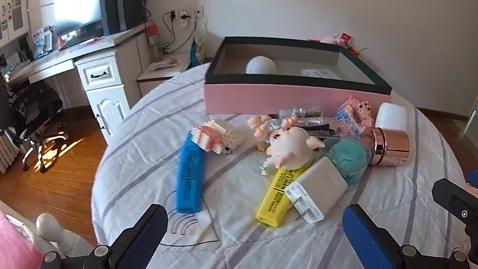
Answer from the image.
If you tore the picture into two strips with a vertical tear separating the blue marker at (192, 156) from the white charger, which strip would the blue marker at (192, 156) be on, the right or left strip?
left
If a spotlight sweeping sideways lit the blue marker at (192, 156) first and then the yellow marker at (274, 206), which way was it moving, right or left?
right
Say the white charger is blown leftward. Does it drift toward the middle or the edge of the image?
the middle
